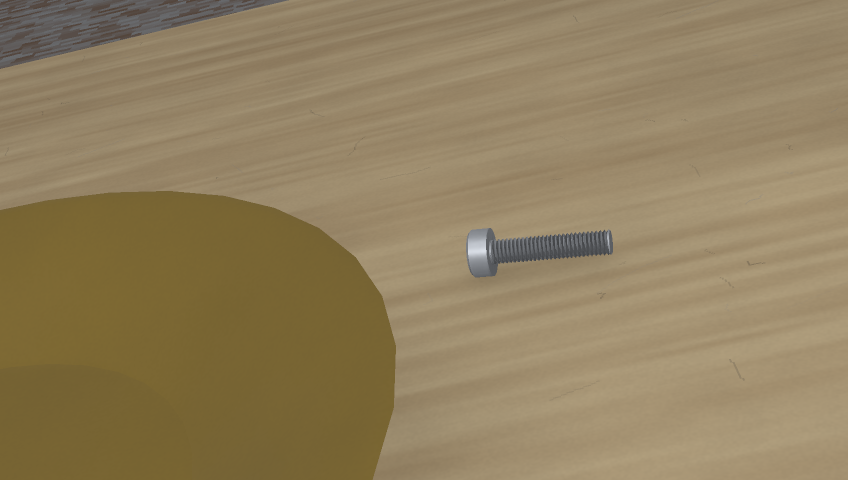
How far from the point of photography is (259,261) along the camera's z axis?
0.770ft

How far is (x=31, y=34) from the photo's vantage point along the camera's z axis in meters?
2.66

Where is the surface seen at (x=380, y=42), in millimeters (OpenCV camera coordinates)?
(-13, -59, 370)

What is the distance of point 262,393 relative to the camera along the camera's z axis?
20.9cm

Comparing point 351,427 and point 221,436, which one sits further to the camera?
point 221,436

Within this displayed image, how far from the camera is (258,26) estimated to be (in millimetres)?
408

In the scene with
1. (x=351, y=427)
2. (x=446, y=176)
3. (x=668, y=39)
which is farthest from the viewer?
(x=668, y=39)

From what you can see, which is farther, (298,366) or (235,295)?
(235,295)

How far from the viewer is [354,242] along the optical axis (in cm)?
26.8

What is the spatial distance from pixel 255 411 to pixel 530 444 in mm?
46

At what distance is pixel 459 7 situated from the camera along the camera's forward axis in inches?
14.97

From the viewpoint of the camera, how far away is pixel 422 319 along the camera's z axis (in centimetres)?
23.6

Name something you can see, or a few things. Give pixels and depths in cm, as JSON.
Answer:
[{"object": "bolt", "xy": [530, 249], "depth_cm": 23.8}]

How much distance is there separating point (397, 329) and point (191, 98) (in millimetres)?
156

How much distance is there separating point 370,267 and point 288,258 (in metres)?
0.03

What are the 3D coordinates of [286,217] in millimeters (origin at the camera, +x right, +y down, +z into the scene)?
(-27, -4, 239)

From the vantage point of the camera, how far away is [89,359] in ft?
0.80

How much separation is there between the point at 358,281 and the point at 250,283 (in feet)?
0.10
